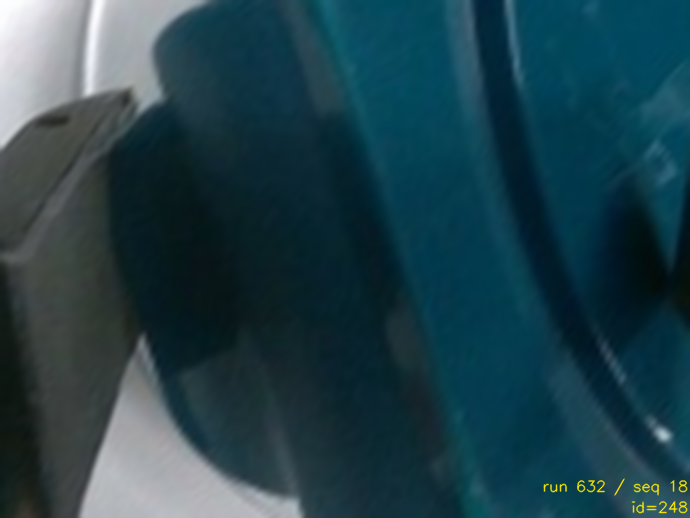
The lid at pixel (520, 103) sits 92 mm from the camera.
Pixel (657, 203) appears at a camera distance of 113 mm.
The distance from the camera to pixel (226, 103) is 83 mm.
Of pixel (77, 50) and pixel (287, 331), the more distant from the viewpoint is pixel (77, 50).
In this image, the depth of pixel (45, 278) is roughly 78 mm.
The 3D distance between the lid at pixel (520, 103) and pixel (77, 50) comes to 85 mm.
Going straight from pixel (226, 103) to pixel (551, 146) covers 33 mm.
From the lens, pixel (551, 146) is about 95 mm away.
